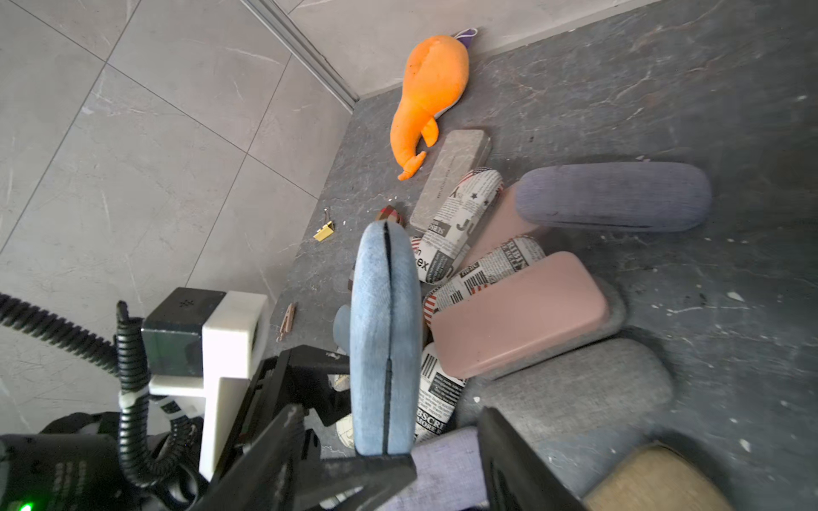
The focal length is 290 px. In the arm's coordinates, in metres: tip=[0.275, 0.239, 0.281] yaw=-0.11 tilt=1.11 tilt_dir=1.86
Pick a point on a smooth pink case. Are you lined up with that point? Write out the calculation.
Smooth pink case: at (518, 309)
Going straight down, the gripper lands at: (553, 424)
Gap right in the image ≈ -0.004 m
Gap up in the image ≈ 0.091 m
Image right, in the arm's axes = (cos(yaw), sin(yaw)) = (cos(-0.11), sin(-0.11)) = (0.994, -0.110)
Image up, in the arm's axes = (-sin(yaw), cos(yaw)) = (0.110, 0.994)
Move = gap right * image right + gap up * image up = -0.004 * (0.994, -0.110) + 0.091 * (0.110, 0.994) = (0.006, 0.091) m
Target = tip + move = (0.275, 0.239) + (0.006, 0.091) = (0.281, 0.330) m
Length of the move = sqrt(0.006^2 + 0.091^2) = 0.091 m
Lined up (within 0.02 m)? 0.091 >= 0.02, so no
